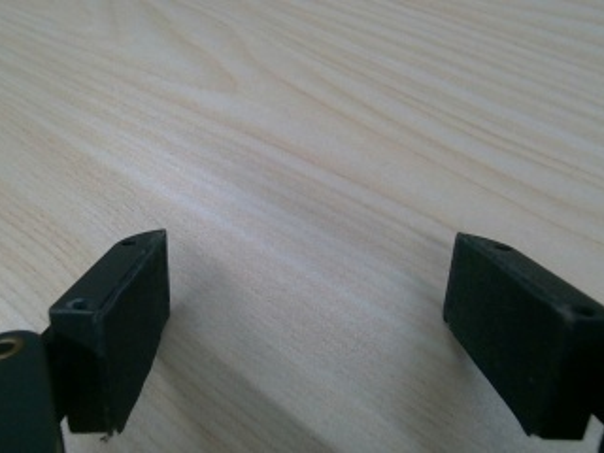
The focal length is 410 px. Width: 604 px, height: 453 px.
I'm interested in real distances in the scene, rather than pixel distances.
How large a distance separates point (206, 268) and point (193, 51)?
0.299 feet

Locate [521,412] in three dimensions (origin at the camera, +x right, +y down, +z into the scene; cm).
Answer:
(3.7, 3.1, 7.2)

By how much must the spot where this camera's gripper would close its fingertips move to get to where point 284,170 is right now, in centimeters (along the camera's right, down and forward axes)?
(-0.5, -2.4, 1.5)

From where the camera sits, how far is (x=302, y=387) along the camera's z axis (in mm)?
97

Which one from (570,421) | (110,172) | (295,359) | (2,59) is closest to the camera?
(570,421)

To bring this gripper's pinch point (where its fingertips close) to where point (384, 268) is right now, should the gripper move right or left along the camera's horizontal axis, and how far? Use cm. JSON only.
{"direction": "right", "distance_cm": 2.3}

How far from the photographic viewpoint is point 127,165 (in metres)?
0.124

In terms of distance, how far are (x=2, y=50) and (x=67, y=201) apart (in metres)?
0.082

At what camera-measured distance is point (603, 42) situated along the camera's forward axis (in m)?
0.170

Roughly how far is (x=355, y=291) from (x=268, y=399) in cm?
3.5

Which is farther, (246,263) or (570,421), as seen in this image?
(246,263)

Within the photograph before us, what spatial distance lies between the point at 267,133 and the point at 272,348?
70 millimetres

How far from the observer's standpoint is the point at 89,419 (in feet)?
0.195

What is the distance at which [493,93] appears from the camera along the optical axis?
152 millimetres

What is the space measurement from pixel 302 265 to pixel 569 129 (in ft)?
0.343

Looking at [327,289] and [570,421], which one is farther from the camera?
[327,289]

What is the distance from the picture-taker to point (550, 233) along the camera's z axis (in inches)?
4.86

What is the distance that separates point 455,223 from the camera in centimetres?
12.3

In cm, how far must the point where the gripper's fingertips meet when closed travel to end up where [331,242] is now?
1.0

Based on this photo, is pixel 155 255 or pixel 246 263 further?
pixel 246 263

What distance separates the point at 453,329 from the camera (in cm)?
10.2

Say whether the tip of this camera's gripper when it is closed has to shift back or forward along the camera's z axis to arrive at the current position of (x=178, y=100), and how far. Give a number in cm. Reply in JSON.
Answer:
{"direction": "forward", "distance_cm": 2.7}

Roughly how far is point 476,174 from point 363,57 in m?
0.062

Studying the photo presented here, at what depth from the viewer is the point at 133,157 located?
12.6cm

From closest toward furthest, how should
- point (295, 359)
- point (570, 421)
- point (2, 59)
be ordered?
point (570, 421), point (295, 359), point (2, 59)

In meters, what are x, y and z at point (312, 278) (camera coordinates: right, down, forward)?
(0.003, 0.014, 0.111)

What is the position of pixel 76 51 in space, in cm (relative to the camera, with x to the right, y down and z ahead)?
(-8.6, -6.7, 15.0)
